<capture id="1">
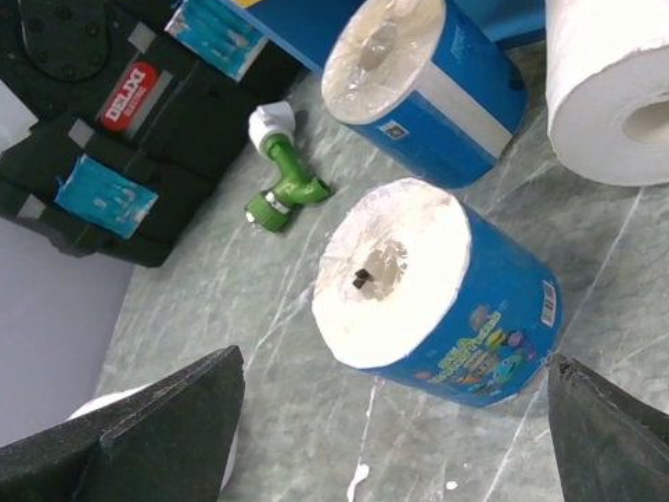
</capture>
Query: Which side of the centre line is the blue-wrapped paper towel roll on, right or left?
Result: right
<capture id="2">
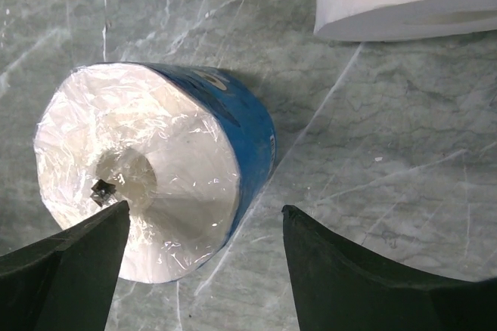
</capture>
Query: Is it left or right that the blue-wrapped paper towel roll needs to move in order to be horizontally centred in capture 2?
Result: right
